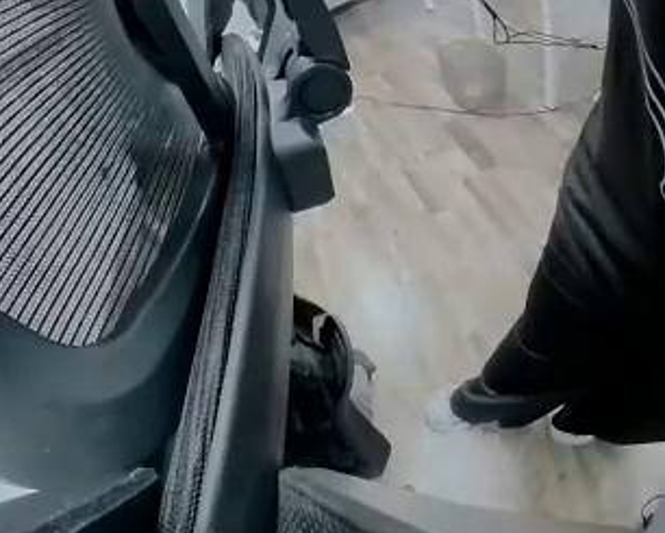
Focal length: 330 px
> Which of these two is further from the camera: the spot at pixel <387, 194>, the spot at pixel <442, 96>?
The spot at pixel <442, 96>.
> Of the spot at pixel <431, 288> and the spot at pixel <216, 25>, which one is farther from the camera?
The spot at pixel <431, 288>.
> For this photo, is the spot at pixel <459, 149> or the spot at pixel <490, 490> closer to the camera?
The spot at pixel <490, 490>.
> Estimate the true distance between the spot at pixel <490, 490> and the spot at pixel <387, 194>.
3.7 feet.
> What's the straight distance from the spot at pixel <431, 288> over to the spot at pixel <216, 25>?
3.4 feet.
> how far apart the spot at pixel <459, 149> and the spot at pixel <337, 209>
2.0 feet.
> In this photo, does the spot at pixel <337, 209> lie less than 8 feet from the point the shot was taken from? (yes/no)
Yes.
